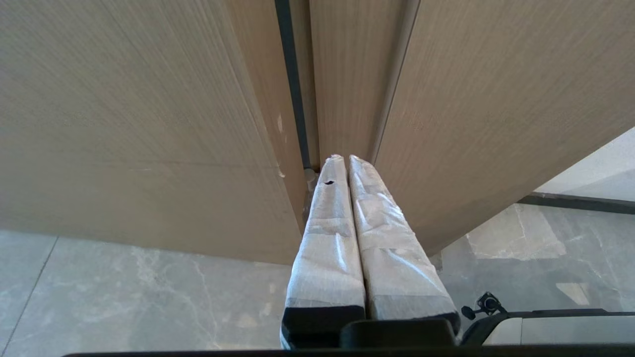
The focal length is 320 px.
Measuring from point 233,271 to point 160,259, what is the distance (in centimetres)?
16.2

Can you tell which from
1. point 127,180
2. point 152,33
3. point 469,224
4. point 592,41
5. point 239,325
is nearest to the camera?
point 152,33

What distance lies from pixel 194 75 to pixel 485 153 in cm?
25.6

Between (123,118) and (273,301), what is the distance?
0.524m

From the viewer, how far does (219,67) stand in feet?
0.512

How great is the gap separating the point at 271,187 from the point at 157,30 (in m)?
0.162

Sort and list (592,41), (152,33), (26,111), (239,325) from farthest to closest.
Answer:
(239,325) → (26,111) → (592,41) → (152,33)

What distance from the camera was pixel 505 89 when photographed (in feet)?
0.716

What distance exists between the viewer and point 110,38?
0.147 meters

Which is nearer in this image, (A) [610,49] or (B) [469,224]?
(A) [610,49]

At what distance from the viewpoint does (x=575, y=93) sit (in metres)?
0.214

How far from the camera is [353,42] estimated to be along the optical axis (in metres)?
0.209

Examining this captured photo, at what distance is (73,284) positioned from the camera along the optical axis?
0.678 metres

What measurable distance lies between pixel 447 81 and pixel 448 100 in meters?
0.020

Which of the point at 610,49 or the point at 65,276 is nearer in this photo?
the point at 610,49

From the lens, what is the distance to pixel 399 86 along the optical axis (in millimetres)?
229

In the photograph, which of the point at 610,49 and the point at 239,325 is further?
the point at 239,325

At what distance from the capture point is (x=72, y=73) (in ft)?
0.571

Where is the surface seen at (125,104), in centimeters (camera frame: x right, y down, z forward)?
(-11.7, -4.8, 19.6)

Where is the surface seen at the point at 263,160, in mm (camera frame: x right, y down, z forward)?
(-41, -17, 239)

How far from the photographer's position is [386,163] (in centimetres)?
33.2

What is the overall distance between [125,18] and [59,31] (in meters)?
0.039

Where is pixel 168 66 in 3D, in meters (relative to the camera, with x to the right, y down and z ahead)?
(-0.074, -0.058, 0.159)
